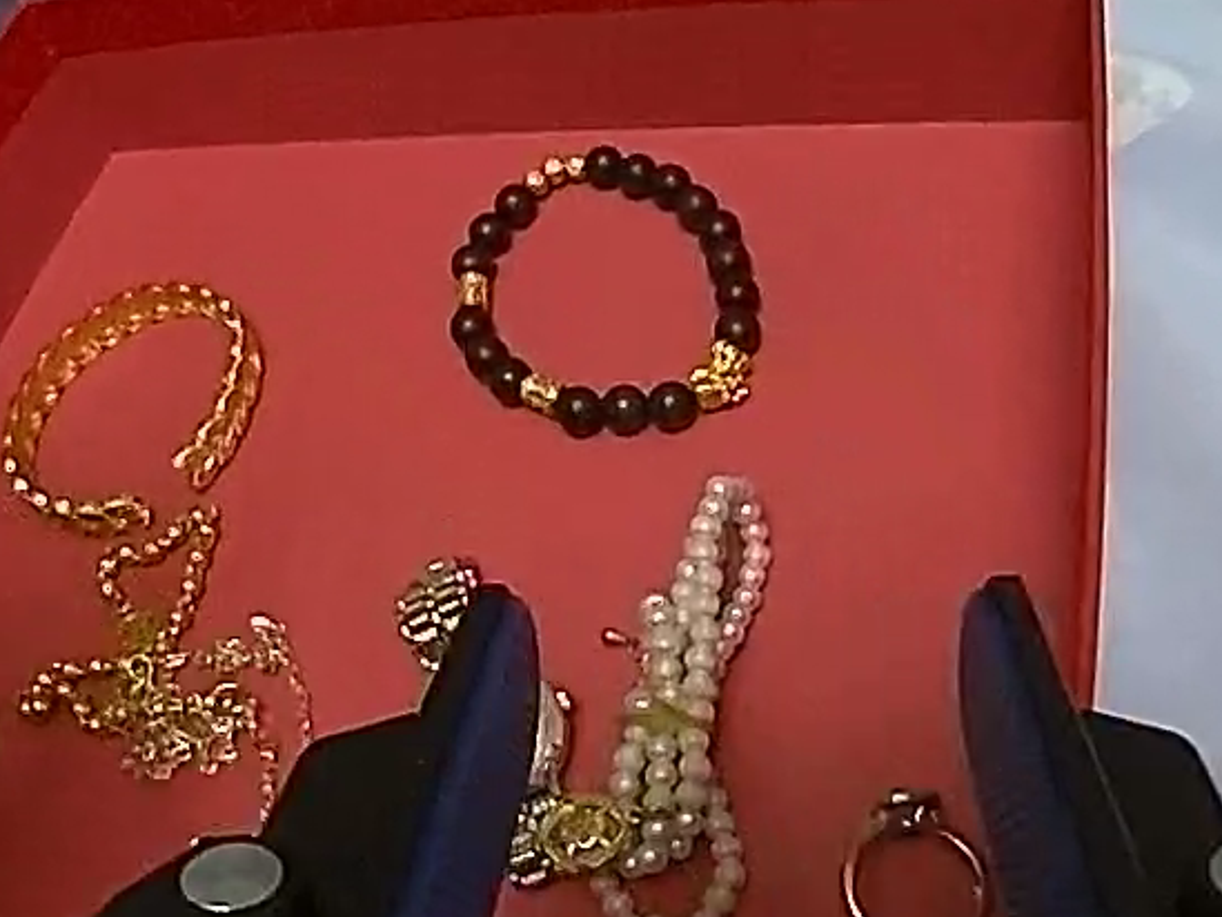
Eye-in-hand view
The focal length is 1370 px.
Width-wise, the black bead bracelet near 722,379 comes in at 57 millimeters.
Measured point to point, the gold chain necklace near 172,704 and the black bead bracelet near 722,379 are 110 millimeters apart.
